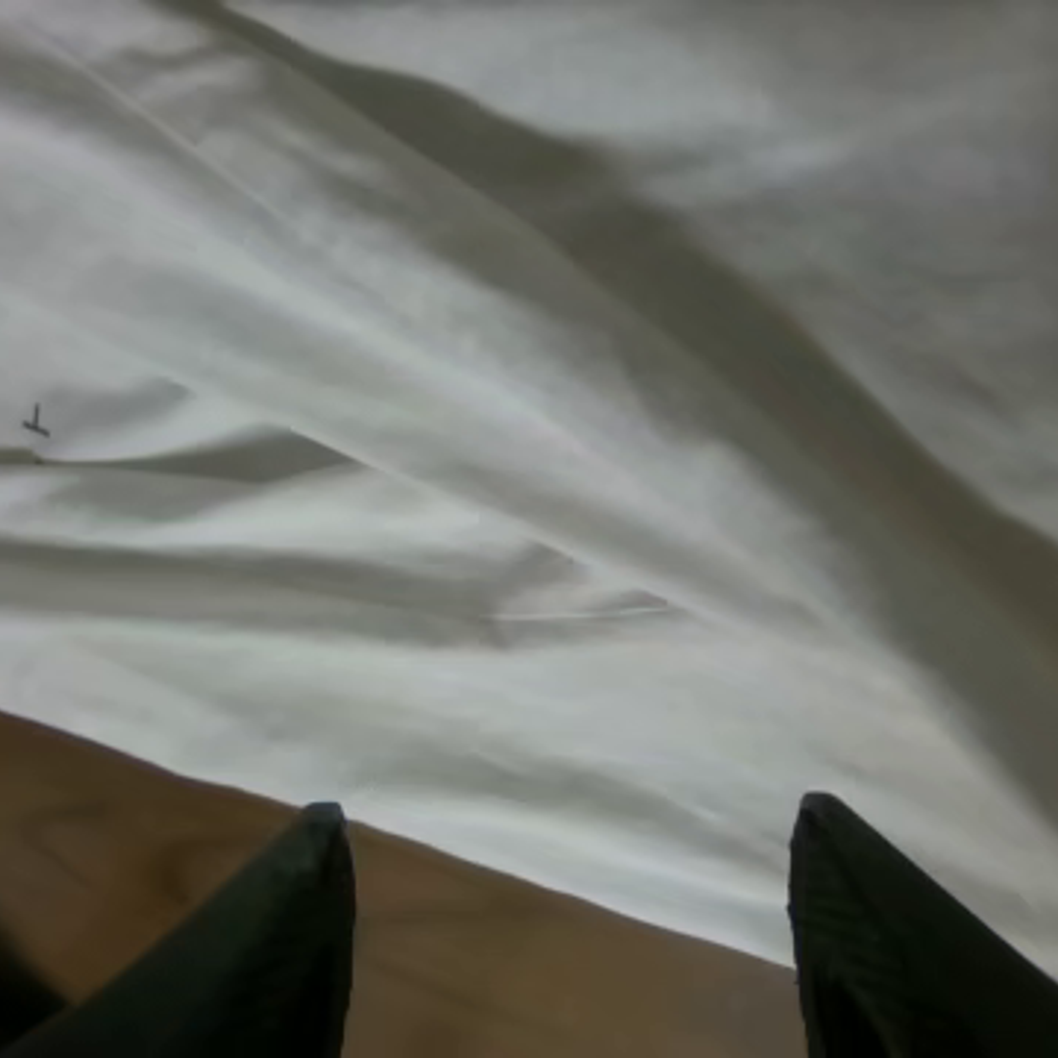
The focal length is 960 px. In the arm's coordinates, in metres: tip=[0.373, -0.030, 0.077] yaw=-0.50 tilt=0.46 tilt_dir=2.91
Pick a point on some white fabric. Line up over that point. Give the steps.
White fabric: pixel (753, 401)
Where the gripper would land: (791, 485)
Gap right in the image ≈ -0.009 m
Gap up in the image ≈ 0.014 m
Image right, in the arm's axes = (cos(yaw), sin(yaw)) = (cos(-0.50), sin(-0.50)) = (0.878, -0.479)
Image up, in the arm's axes = (-sin(yaw), cos(yaw)) = (0.479, 0.878)
Move = gap right * image right + gap up * image up = -0.009 * (0.878, -0.479) + 0.014 * (0.479, 0.878) = (-0.001, 0.017) m
Target = tip + move = (0.373, -0.030) + (-0.001, 0.017) = (0.372, -0.013) m
Distance to move = sqrt((-0.001)^2 + 0.017^2) = 0.017 m
Already lined up (within 0.02 m)? 0.017 < 0.02, so yes
